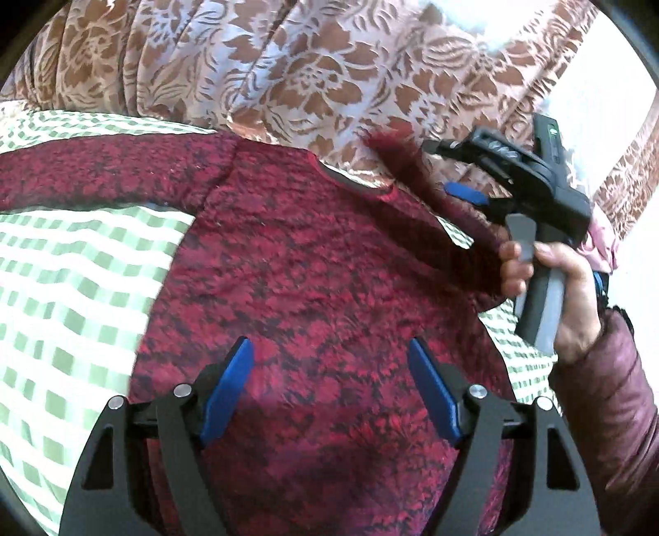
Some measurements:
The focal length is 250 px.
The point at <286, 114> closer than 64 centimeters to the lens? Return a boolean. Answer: true
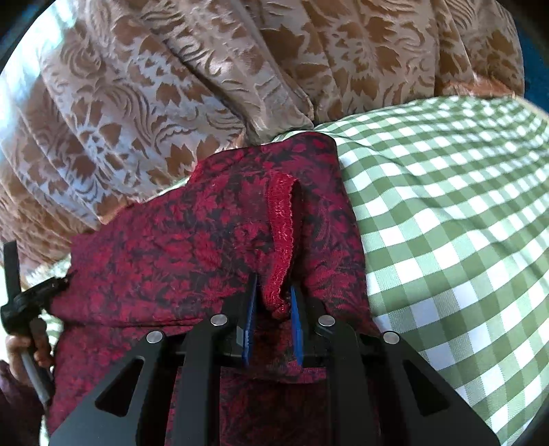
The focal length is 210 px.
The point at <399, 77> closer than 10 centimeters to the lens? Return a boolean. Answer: false
